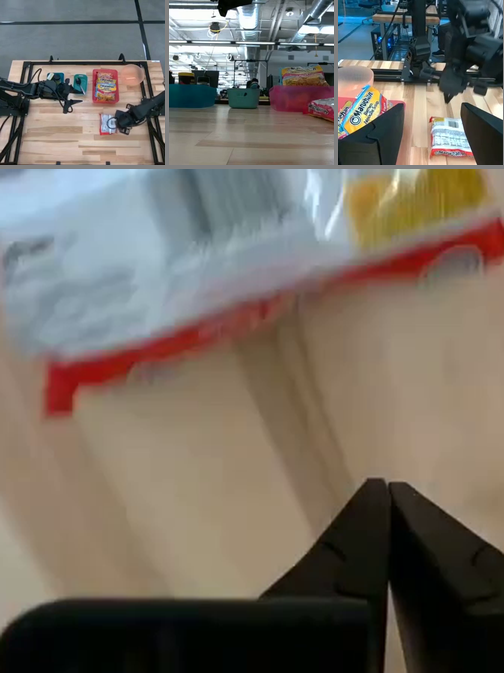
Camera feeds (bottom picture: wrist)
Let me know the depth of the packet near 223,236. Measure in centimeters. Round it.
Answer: 11 centimeters.
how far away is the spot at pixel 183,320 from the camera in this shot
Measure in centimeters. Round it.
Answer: 11 centimeters.
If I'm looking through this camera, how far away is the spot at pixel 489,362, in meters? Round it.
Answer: 0.14 meters.
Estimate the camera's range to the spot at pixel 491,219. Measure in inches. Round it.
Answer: 4 inches.
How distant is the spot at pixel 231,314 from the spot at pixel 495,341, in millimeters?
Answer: 81 millimeters.
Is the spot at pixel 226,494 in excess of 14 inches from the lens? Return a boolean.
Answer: False
